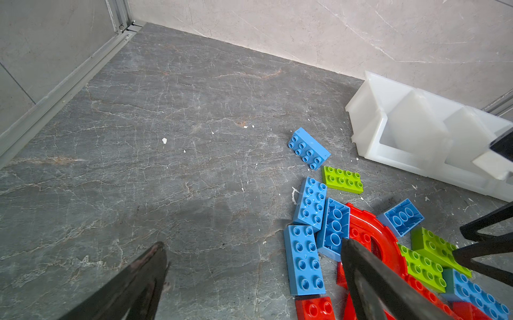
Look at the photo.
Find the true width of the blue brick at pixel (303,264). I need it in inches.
1.4 inches
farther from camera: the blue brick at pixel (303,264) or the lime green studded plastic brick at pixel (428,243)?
the lime green studded plastic brick
